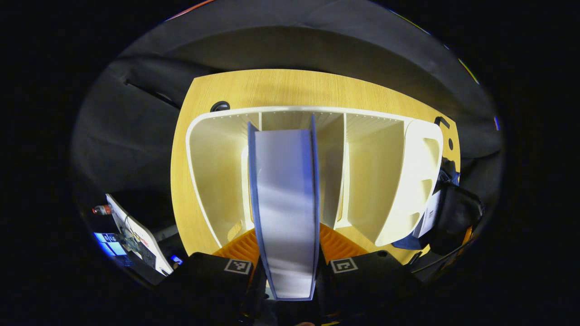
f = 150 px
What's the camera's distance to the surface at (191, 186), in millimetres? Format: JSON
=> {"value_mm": 296}
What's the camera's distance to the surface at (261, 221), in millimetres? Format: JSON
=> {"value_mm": 95}
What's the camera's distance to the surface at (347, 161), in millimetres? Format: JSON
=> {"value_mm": 298}
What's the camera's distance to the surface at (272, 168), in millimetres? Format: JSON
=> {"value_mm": 97}
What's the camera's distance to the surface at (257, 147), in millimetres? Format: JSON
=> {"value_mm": 98}
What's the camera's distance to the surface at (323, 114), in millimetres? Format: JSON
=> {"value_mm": 129}
